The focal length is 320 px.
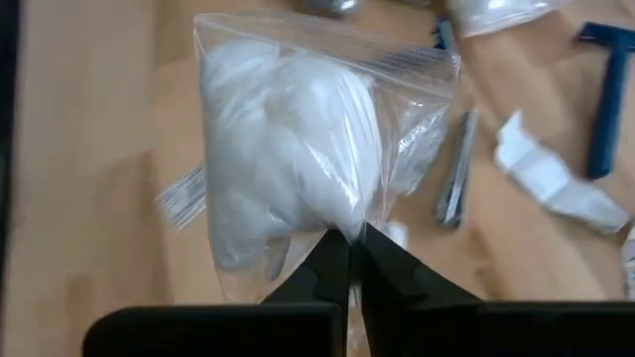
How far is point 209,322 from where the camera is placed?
0.034m

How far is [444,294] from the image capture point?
0.198 feet

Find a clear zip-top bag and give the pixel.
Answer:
(297, 163)

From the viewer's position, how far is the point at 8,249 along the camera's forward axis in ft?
0.637

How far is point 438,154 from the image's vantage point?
0.650 ft

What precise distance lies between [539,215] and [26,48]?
1.289 feet

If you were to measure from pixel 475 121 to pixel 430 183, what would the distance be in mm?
54

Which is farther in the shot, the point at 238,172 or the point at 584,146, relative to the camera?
the point at 584,146

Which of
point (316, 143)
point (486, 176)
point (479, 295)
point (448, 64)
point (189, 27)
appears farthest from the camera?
point (189, 27)

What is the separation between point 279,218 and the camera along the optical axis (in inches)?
4.16

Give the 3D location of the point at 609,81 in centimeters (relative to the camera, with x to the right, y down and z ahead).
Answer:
(17.8, -6.0, 19.8)

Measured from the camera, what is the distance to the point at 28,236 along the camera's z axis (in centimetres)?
19.7

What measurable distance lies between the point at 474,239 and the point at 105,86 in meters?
0.273

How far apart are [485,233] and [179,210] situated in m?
0.179

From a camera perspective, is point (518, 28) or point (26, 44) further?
point (26, 44)

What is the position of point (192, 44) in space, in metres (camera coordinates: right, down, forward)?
(-0.101, -0.104, 0.248)

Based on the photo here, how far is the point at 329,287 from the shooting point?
0.207ft

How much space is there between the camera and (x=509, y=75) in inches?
8.55
